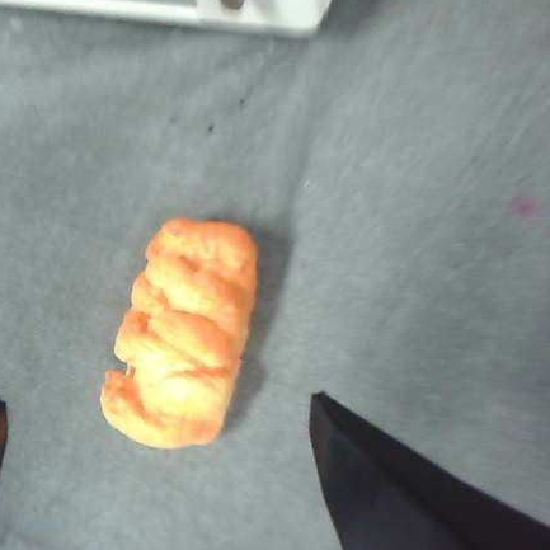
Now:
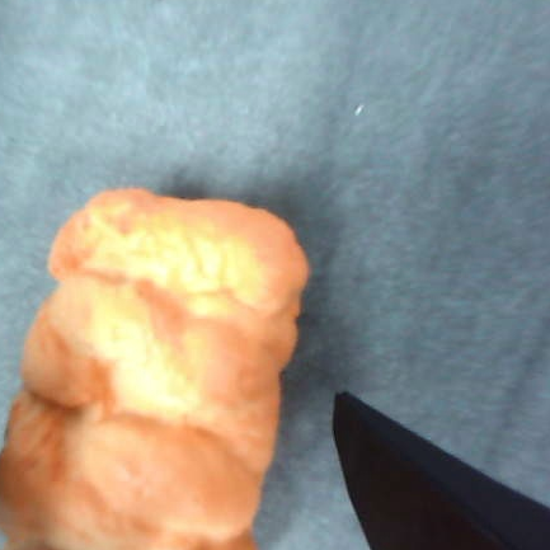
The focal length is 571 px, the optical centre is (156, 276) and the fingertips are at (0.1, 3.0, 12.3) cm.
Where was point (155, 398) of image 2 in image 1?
[184, 302]
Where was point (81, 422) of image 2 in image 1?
[154, 313]
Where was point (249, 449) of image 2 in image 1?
[224, 326]
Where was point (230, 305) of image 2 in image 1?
[218, 264]
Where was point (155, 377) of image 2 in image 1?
[184, 293]
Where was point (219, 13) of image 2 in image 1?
[238, 138]
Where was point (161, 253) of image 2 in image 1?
[191, 244]
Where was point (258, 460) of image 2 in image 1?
[229, 331]
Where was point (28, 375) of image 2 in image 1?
[134, 298]
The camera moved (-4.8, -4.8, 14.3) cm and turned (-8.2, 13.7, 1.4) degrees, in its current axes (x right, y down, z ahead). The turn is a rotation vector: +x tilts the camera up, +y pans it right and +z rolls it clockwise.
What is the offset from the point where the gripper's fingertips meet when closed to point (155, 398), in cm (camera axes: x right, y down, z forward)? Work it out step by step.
Match in image 1: (184, 302)
Lens distortion: small
Corrected for the turn = (184, 302) rotated by (8.2, -13.7, -1.4) degrees = (45, 220)
Disparity in y = 220 - 398 = -178 px
Pixels from centre = 220 - 276 = -56 px
Depth = (focal length * move down - pixels from centre * move ahead) / disparity = (571 * (-4.8) - (-56) * 14.3) / (-178) = (-2740.8 - (-800.8)) / (-178) = -1940 / (-178) = 10.9 cm
Right of the camera = (x - centre x) * depth / focal length = (155 - 156) * 10.9 / 571 = 0.0 cm
Down from the camera = (y - centre y) * depth / focal length = (398 - 276) * 10.9 / 571 = 2.3 cm
From the fingertips = (right, down, depth) - fingertips = (0.0, 2.3, 10.9) - (0.1, 3.0, 12.3) = (-0.1, -0.7, -1.4) cm
Between the fingers? maybe
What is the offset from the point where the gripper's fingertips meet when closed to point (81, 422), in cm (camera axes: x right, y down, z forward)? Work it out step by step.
Match in image 1: (154, 313)
Lens distortion: small
Corrected for the turn = (154, 313) rotated by (8.2, -13.7, -1.4) degrees = (14, 232)
Disparity in y = 232 - 422 = -190 px
Pixels from centre = 232 - 276 = -44 px
Depth = (focal length * move down - pixels from centre * move ahead) / disparity = (571 * (-4.8) - (-44) * 14.3) / (-190) = (-2740.8 - (-629.2)) / (-190) = -2111.6 / (-190) = 11.1 cm
Right of the camera = (x - centre x) * depth / focal length = (81 - 156) * 11.1 / 571 = -1.5 cm
Down from the camera = (y - centre y) * depth / focal length = (422 - 276) * 11.1 / 571 = 2.8 cm
From the fingertips = (right, down, depth) - fingertips = (-1.5, 2.8, 11.1) - (0.1, 3.0, 12.3) = (-1.6, -0.2, -1.2) cm
Between the fingers? yes
